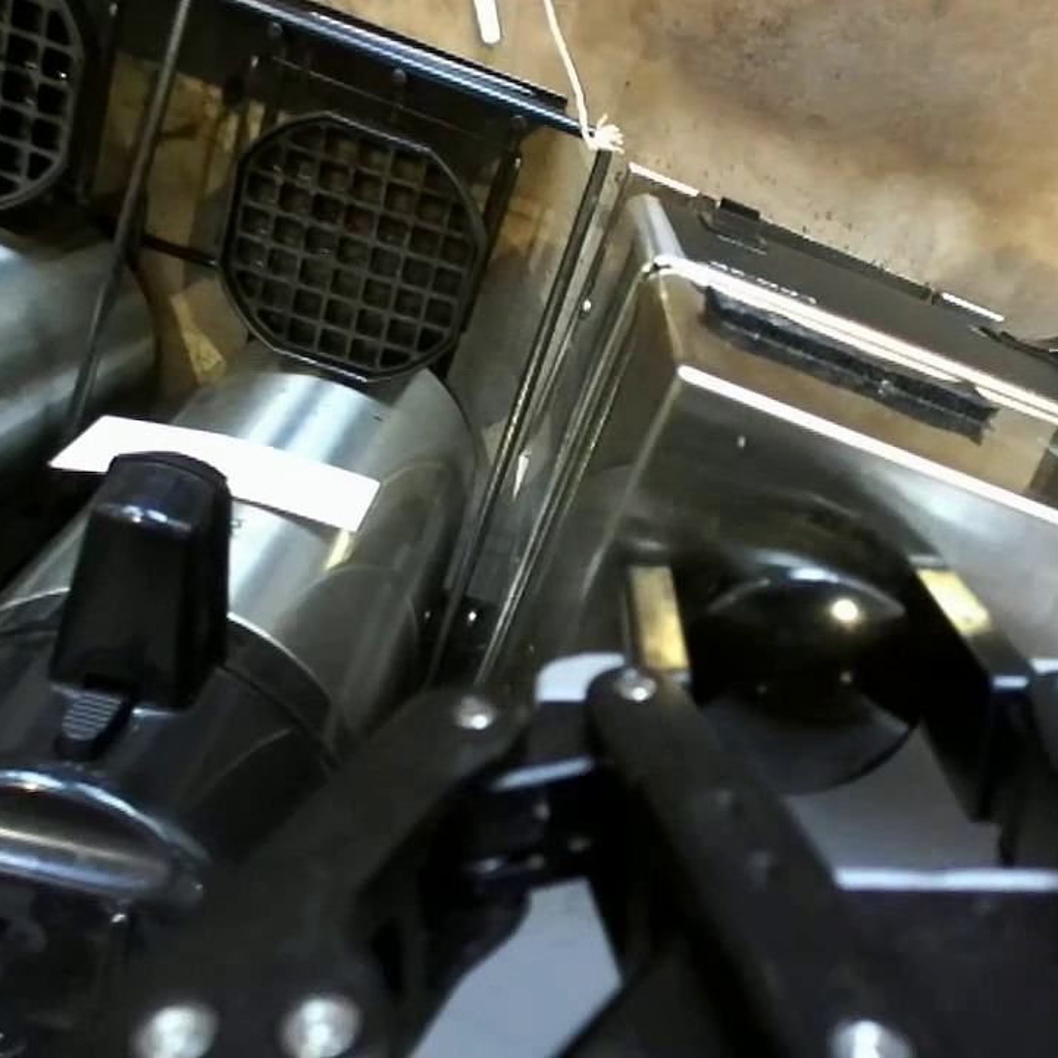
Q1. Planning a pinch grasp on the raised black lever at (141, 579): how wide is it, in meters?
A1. 0.038

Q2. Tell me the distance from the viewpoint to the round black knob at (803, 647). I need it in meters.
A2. 0.156

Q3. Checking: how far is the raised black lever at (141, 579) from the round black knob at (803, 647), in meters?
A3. 0.172

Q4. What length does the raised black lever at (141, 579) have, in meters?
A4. 0.067

